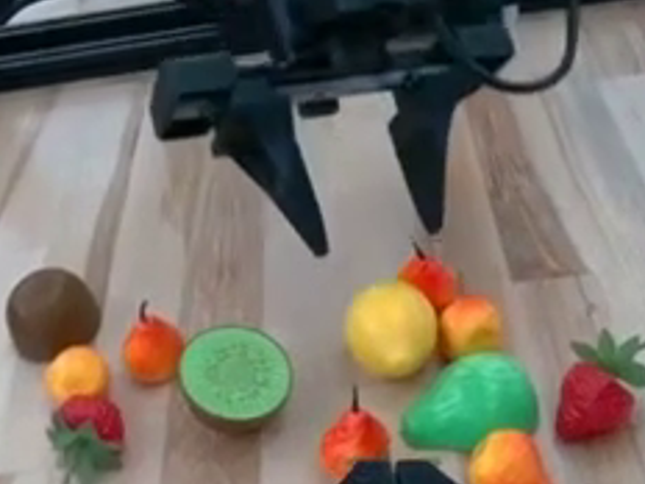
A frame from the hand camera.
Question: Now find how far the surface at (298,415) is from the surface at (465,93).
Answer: 18.0 centimeters

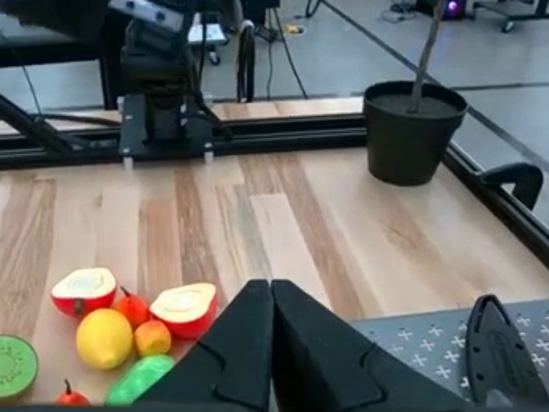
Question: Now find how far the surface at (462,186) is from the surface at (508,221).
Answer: 9.0 centimeters

